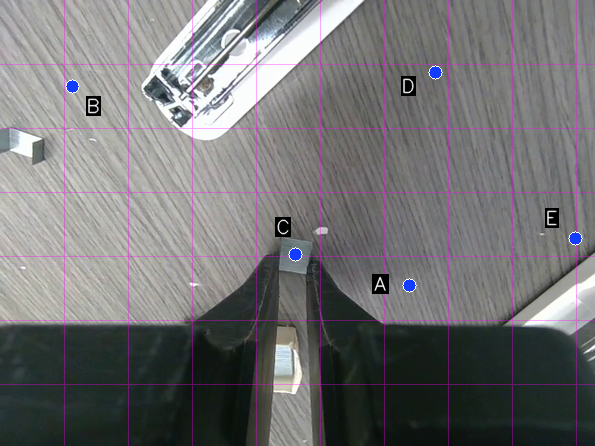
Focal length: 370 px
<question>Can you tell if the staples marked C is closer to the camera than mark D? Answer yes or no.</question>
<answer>No</answer>
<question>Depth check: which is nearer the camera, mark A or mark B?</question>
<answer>Mark B</answer>
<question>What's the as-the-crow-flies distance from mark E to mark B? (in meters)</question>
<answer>Roughly 0.192m</answer>
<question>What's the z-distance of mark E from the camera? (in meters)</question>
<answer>Roughly 0.137m</answer>
